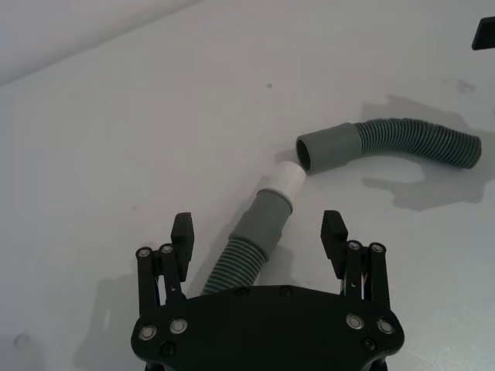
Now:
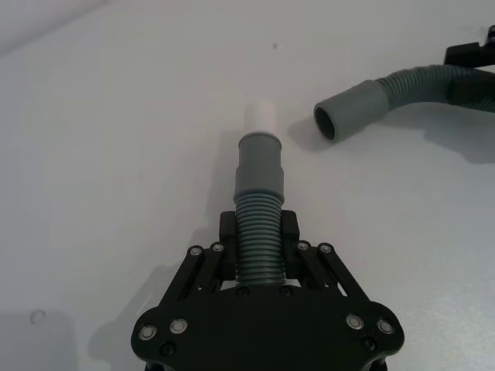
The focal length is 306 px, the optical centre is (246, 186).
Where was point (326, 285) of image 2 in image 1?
on the gripper
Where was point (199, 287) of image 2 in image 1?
on the gripper
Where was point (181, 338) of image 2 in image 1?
on the gripper
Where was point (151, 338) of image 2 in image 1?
on the gripper
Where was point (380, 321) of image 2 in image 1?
on the gripper
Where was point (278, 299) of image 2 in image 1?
on the gripper
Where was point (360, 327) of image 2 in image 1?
on the gripper
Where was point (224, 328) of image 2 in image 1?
on the gripper
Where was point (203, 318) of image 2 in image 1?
on the gripper
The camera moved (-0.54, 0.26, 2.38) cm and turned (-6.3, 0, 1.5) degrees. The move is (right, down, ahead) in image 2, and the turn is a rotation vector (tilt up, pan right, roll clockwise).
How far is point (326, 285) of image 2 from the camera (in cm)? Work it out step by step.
Match in image 1: it moves with the camera, so can't triangulate
Estimated depth: about 11.9 cm
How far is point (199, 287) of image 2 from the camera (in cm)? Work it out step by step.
Match in image 1: it moves with the camera, so can't triangulate
Estimated depth: about 11.8 cm
